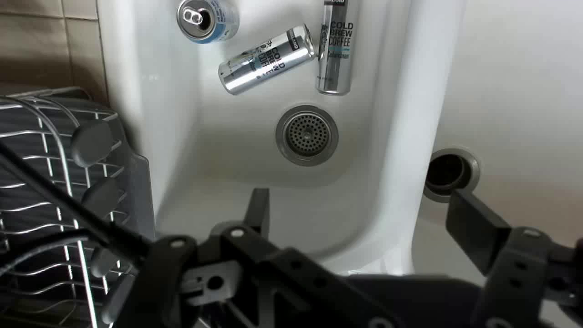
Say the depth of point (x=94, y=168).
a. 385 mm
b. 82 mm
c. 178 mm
a
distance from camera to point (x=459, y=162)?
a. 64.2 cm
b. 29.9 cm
a
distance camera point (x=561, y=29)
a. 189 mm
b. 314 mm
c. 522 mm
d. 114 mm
c
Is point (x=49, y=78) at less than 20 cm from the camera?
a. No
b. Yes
a
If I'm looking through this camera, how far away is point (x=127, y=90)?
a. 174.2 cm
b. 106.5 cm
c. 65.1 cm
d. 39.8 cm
d
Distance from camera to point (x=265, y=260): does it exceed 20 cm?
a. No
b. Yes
a
